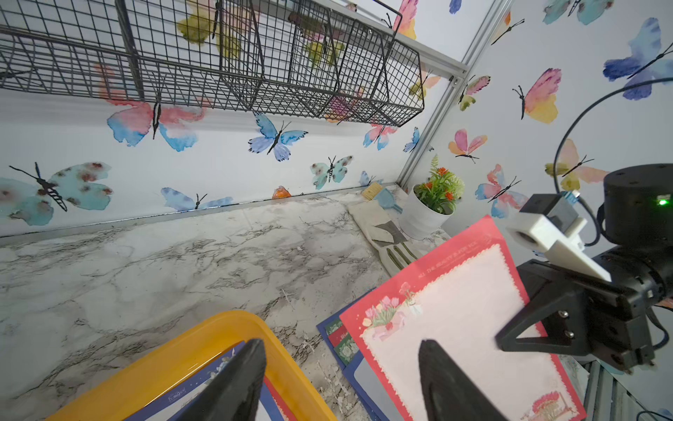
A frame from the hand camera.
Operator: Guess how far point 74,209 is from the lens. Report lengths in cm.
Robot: 37.9 cm
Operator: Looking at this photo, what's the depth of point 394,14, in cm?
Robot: 48.3 cm
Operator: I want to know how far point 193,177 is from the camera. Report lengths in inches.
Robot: 18.3 in
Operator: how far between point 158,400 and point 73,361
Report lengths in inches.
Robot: 4.6 in
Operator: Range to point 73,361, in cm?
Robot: 28.9 cm
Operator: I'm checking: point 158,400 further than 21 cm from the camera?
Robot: yes
